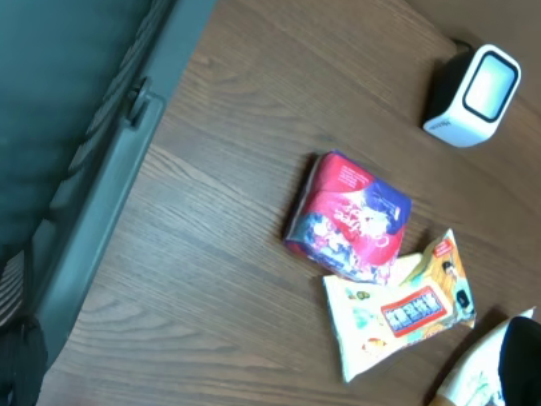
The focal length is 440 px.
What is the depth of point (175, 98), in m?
0.485
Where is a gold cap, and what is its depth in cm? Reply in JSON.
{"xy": [442, 405], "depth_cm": 57.2}
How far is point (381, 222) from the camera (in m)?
0.509
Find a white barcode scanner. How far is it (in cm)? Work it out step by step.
Position in the image: (478, 79)
Endpoints: (447, 142), (495, 46)
Size in the image = √((495 - 447)² + (142 - 46)²) = 107 px
True size ≈ 14.1 cm
Distance from the camera = focal length · true size / size in the image = 440 · 14.1 / 107 = 58.0 cm
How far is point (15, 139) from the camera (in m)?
0.390
